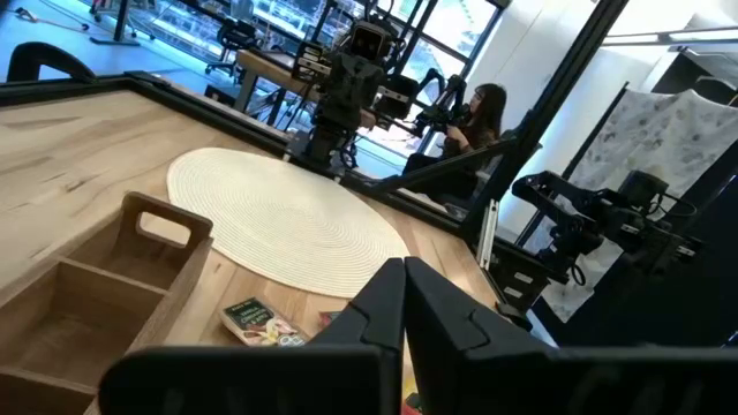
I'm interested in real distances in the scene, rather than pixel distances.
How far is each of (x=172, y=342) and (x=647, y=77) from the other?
12.709 ft

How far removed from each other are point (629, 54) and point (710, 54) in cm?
53.3

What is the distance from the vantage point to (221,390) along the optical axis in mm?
35

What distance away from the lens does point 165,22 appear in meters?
3.265

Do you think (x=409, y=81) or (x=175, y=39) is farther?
(x=175, y=39)

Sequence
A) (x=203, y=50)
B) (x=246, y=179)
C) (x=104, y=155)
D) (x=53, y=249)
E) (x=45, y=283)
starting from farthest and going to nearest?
(x=203, y=50) → (x=246, y=179) → (x=104, y=155) → (x=53, y=249) → (x=45, y=283)

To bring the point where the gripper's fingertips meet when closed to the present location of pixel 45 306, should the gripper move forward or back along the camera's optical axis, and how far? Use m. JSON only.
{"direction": "forward", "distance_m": 0.105}

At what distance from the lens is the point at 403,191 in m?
0.751

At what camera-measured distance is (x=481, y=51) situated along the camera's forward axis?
3330 mm

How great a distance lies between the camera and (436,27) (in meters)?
3.322

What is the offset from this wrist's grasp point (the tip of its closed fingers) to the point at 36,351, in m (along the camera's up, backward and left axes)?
(-0.058, -0.093, 0.194)

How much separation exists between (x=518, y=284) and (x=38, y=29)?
3315 mm

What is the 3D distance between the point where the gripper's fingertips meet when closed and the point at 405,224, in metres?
0.539

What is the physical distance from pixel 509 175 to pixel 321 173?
15.24 inches

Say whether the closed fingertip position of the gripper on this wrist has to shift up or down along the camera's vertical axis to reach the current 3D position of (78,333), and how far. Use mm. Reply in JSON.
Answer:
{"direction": "down", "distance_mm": 54}

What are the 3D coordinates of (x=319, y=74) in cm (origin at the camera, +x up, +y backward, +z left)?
(20.6, -56.4, 7.9)

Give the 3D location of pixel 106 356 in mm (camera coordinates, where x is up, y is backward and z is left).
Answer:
(-86, -216, 155)

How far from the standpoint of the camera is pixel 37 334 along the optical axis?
0.208 meters

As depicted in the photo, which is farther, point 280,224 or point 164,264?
point 280,224

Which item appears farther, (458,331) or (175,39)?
(175,39)

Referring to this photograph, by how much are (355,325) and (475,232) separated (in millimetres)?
762

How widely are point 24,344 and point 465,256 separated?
0.568 metres

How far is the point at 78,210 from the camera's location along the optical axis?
1.044 ft

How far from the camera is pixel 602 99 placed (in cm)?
322.0

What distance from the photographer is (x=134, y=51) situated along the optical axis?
3.020 meters

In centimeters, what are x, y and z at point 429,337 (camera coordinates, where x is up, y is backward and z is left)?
(-2.6, -7.6, -1.2)

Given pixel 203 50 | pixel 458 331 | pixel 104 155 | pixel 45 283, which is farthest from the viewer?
pixel 203 50
